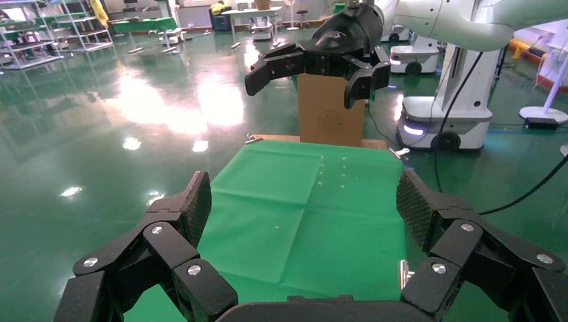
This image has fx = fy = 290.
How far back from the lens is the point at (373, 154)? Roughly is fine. 1.06m
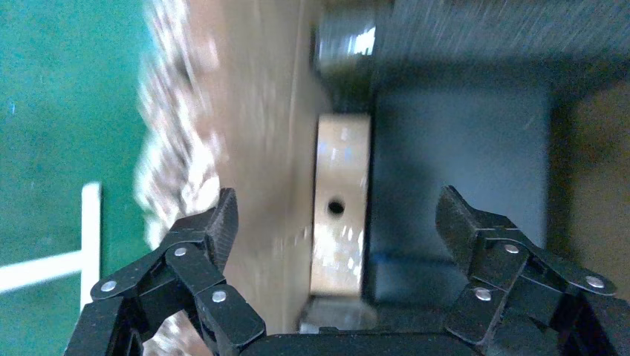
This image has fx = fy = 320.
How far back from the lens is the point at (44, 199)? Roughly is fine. 0.39m
